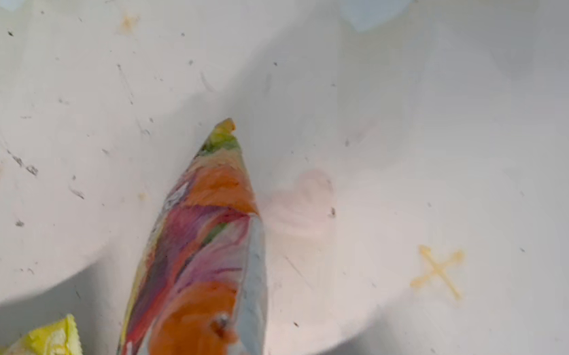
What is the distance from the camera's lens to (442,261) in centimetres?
23.8

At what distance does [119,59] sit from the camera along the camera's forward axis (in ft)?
0.90

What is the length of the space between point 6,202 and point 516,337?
0.897 feet

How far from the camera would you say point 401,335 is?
23.0 centimetres

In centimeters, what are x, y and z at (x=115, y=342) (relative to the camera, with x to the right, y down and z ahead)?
(-9.0, 8.4, 23.0)

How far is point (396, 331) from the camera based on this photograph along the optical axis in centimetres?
23.1

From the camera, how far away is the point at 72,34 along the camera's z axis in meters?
0.28

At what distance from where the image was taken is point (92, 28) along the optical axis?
0.915 feet

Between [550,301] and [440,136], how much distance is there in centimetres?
8.1

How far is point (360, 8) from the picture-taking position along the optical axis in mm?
272

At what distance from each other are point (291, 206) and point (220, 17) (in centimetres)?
11.2

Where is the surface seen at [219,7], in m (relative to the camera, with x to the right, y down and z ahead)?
(-0.040, -0.091, 0.277)

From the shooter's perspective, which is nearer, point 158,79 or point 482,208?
point 482,208

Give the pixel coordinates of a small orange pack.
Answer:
(194, 347)

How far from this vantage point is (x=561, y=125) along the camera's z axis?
0.829 ft

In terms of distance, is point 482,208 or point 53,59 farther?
point 53,59

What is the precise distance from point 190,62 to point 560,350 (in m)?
0.22
